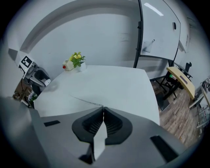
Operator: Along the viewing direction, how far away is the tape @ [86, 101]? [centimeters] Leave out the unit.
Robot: 19.8
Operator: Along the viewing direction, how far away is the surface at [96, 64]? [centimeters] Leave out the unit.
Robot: 72.3
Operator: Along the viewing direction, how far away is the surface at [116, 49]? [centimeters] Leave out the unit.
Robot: 62.0
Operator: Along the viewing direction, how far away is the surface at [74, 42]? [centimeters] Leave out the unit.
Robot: 45.6
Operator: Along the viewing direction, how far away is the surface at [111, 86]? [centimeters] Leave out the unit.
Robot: 24.7
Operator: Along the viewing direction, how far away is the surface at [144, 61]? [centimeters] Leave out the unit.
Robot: 80.0
